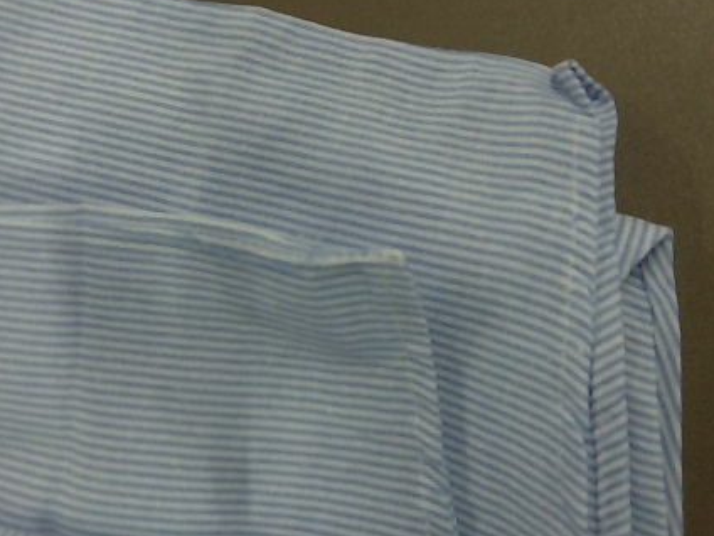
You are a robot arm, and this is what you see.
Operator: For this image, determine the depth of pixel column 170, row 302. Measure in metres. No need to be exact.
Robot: Approx. 0.19 metres
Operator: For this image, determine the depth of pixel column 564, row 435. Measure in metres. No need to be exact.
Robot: Approx. 0.17 metres
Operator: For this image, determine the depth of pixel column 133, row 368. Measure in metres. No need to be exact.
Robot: Approx. 0.19 metres
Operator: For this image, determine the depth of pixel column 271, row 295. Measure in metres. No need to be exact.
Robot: Approx. 0.18 metres
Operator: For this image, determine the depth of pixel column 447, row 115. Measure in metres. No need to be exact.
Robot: Approx. 0.18 metres
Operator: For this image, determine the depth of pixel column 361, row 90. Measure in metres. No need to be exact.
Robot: Approx. 0.18 metres
